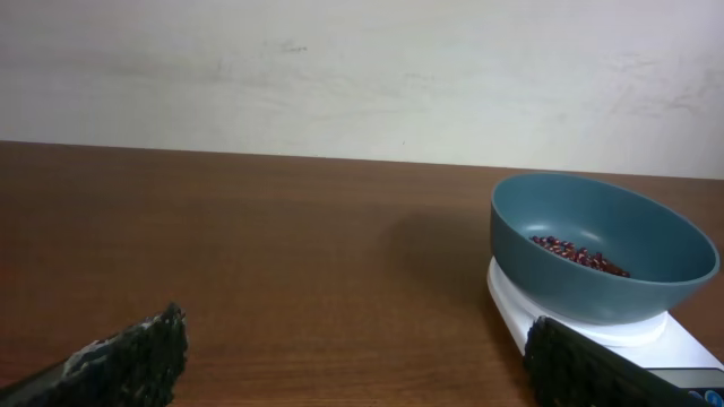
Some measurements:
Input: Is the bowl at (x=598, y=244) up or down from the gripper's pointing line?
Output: Down.
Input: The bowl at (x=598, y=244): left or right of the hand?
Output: Right.
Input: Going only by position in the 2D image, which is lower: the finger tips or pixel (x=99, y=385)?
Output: Pixel (x=99, y=385).
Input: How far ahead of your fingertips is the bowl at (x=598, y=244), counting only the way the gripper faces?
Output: Approximately 25 centimeters.
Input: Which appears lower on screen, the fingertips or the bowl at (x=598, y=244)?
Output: The fingertips.
